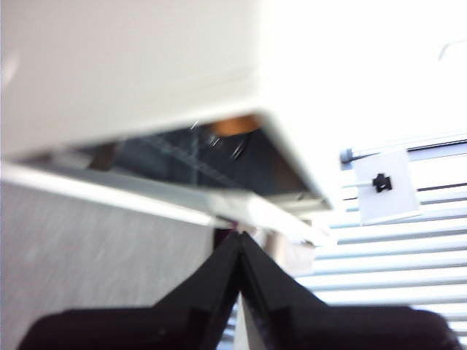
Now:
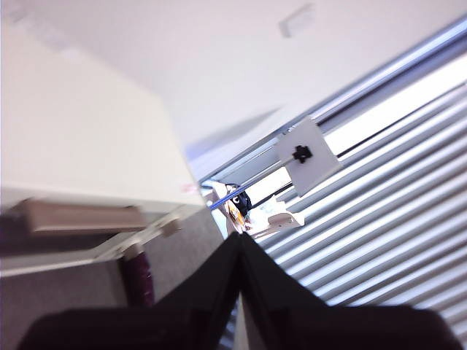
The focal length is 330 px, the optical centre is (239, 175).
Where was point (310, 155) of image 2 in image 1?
[390, 188]
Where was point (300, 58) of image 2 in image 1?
[434, 88]
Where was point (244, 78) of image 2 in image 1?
[369, 86]
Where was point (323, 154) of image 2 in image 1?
[406, 192]
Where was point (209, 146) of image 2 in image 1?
hidden
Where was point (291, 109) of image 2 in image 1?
[386, 133]
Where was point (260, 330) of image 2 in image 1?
on the gripper
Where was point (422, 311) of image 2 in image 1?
on the gripper
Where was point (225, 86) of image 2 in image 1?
[347, 87]
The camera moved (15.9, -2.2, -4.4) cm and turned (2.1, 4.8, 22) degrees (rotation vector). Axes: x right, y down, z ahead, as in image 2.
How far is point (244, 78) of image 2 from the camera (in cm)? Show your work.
In image 1: (369, 86)
Lens distortion: small
With the camera's turn undone = (369, 86) rotated by (-2.1, -4.8, -22) degrees = (299, 65)
Disparity in x = 299 - 244 = 55 px
Pixels from centre = 299 - 239 = 60 px
Depth = (focal length * move right - pixels from centre * move ahead) / disparity = (330 * 15.9 - 60 * (-4.4)) / 55 = (5247 - (-264)) / 55 = 5511 / 55 = 100.2 cm
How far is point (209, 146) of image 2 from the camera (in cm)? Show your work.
In image 1: hidden, so can't triangulate
Depth: about 140.1 cm
